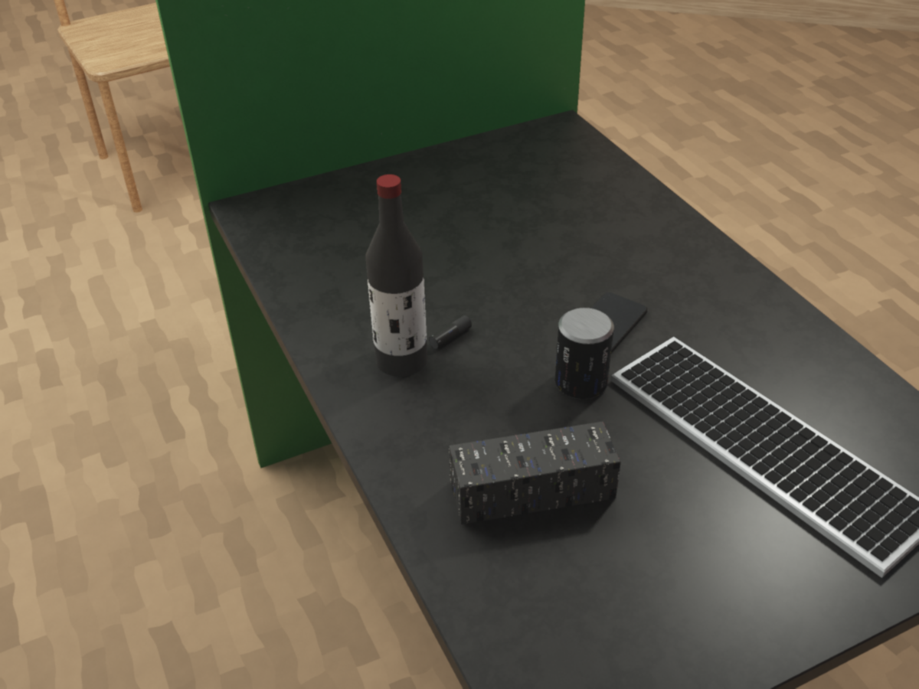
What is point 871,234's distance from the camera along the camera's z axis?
287.4 cm

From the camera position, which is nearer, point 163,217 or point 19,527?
point 19,527

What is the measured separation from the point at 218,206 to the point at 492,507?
856 millimetres

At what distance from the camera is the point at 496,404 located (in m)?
1.356

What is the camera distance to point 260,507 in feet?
6.993

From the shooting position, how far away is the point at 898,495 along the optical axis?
120.1cm

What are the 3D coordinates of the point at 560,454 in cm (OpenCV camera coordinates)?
(12.3, 13.4, 119.1)

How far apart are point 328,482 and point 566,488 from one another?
3.553 ft

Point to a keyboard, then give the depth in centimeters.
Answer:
[778, 454], 125.5 centimeters

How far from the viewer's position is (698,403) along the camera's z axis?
1330mm

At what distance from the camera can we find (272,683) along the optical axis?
1.814 meters

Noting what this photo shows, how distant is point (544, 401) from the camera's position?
135.9 cm

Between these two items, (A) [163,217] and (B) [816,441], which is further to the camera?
(A) [163,217]

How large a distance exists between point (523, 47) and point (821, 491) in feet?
3.421

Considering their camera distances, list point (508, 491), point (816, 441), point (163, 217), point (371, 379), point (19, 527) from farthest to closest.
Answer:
1. point (163, 217)
2. point (19, 527)
3. point (371, 379)
4. point (816, 441)
5. point (508, 491)

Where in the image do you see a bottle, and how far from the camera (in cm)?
(396, 287), 129.7 cm

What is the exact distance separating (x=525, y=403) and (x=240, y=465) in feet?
3.505

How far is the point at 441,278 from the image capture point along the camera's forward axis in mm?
1577

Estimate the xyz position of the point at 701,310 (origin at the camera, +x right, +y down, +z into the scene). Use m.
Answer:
(0.373, -0.052, 1.505)
